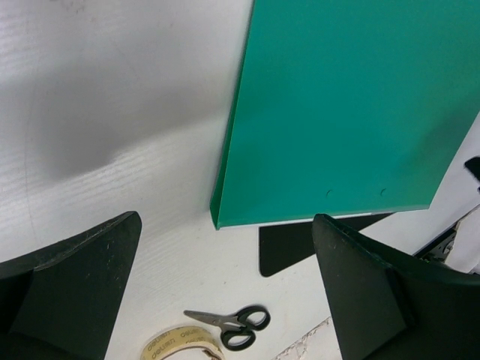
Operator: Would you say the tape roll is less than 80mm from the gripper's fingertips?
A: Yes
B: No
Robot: B
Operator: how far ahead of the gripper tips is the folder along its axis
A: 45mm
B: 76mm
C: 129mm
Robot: C
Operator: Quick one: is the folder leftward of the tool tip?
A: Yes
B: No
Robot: B
